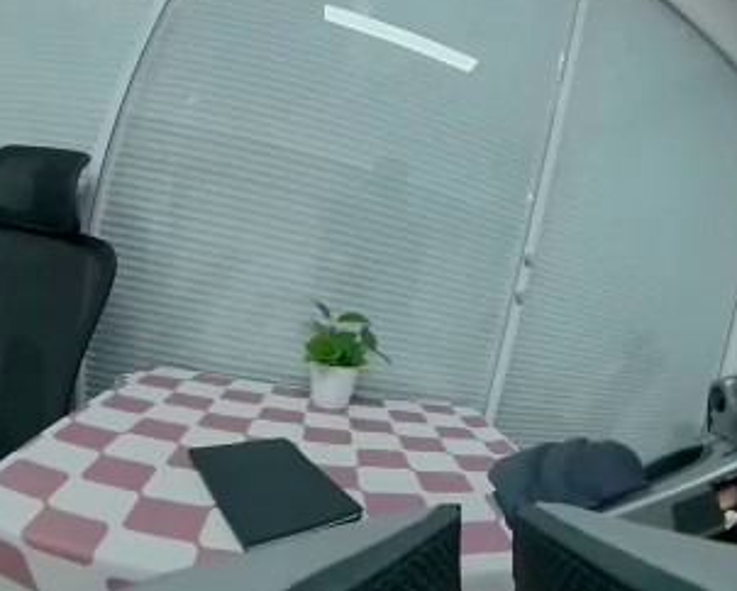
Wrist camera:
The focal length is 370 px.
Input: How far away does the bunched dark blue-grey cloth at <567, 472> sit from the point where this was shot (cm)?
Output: 16.5
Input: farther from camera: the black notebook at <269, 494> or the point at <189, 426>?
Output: point at <189, 426>
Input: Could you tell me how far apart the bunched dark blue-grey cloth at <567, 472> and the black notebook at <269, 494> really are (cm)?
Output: 37.7
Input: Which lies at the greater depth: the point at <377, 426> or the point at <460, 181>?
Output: point at <460, 181>
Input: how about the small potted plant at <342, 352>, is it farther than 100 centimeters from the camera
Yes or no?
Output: no
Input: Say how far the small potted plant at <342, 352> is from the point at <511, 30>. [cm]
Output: 100.9
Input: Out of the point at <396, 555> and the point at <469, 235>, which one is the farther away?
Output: point at <469, 235>
